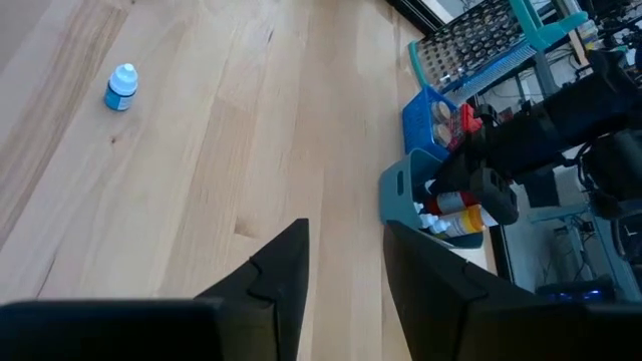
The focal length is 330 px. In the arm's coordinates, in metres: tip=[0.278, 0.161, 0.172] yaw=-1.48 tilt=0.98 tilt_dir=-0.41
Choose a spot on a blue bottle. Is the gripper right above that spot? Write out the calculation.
Blue bottle: at (120, 87)
Going straight down, the gripper lands at: (188, 291)
Error right in the image ≈ -0.083 m
Error up in the image ≈ 0.133 m
Image right, in the arm's axes = (cos(yaw), sin(yaw)) = (cos(-1.48), sin(-1.48)) = (0.091, -0.996)
Image up, in the arm's axes = (-sin(yaw), cos(yaw)) = (0.996, 0.091)
Move = error right × image right + error up × image up = -0.083 × (0.091, -0.996) + 0.133 × (0.996, 0.091) = (0.125, 0.095) m
Goal = tip + move = (0.278, 0.161) + (0.125, 0.095) = (0.403, 0.256) m
Length of the move = √(0.125² + 0.095²) = 0.157 m
Lined up (within 0.02 m)? 0.157 ≥ 0.02, so no
